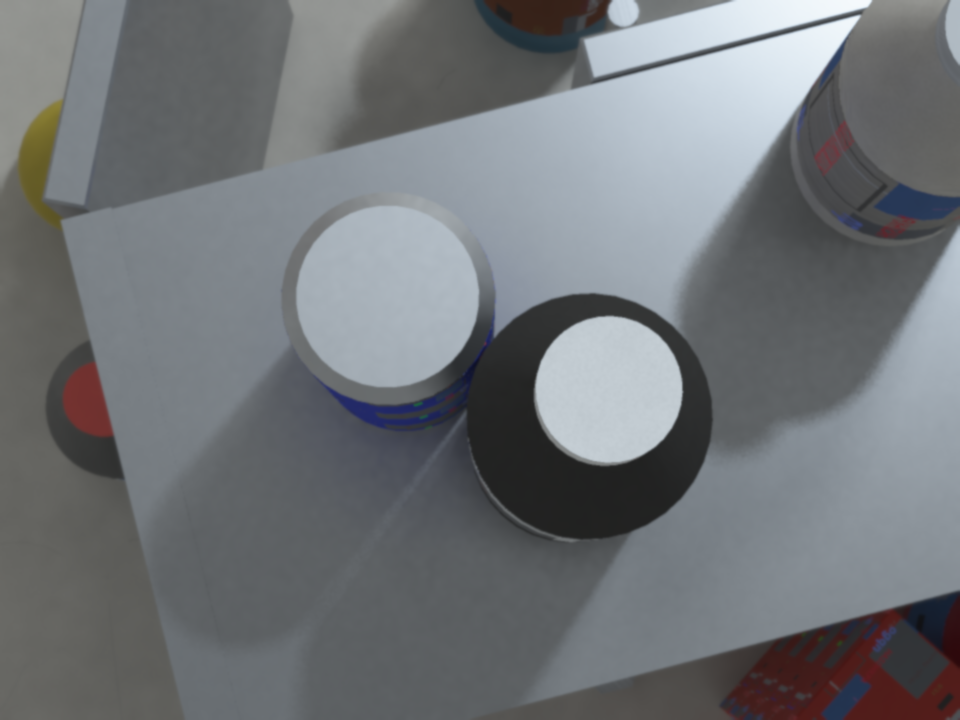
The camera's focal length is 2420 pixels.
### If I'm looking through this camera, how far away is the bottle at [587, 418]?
about 49.4 cm

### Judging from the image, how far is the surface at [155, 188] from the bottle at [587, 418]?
about 38.8 cm

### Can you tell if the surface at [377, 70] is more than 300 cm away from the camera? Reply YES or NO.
NO

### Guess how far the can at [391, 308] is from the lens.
about 59.4 cm

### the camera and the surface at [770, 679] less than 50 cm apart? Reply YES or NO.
NO

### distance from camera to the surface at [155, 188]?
about 85.0 cm

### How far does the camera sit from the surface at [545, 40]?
about 112.6 cm

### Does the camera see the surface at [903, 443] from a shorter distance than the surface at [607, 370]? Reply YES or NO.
NO

